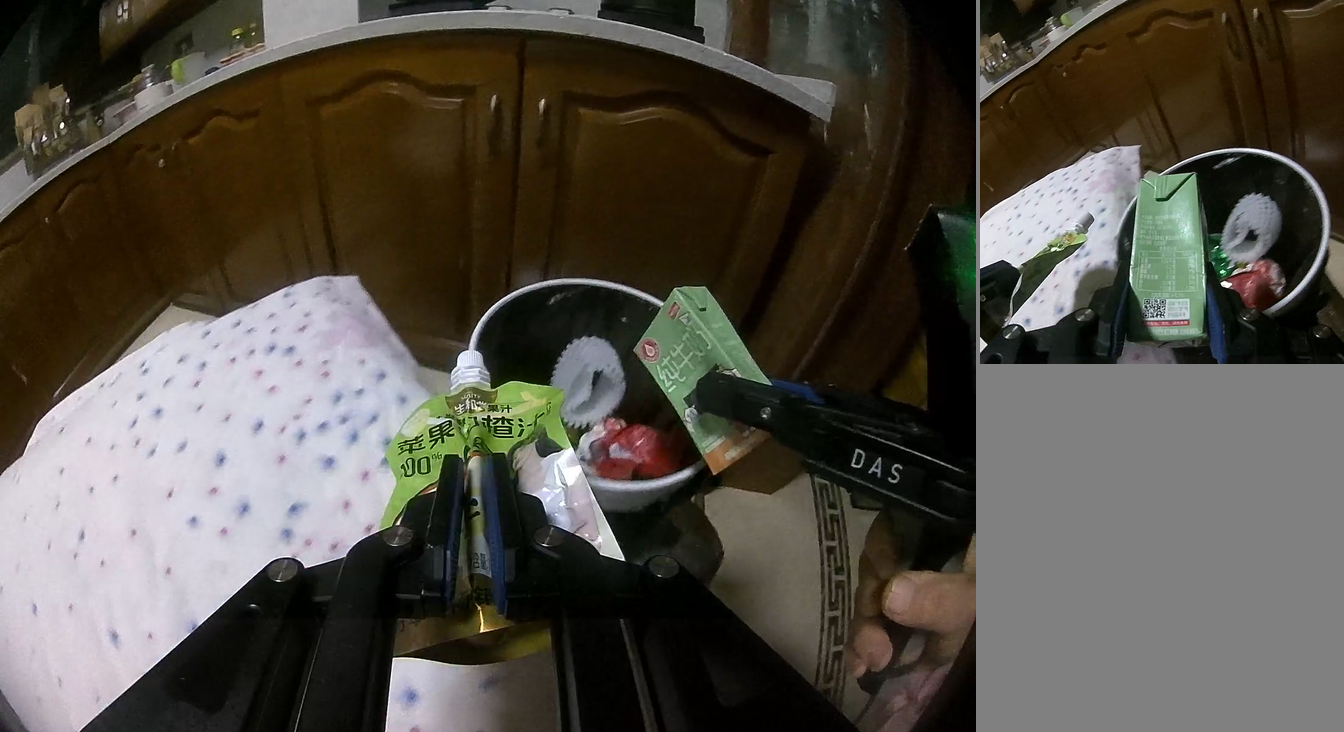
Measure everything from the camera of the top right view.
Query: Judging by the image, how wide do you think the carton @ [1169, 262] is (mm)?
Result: About 35 mm, judging by the image.
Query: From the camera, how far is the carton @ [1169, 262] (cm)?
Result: Somewhere near 10.8 cm.
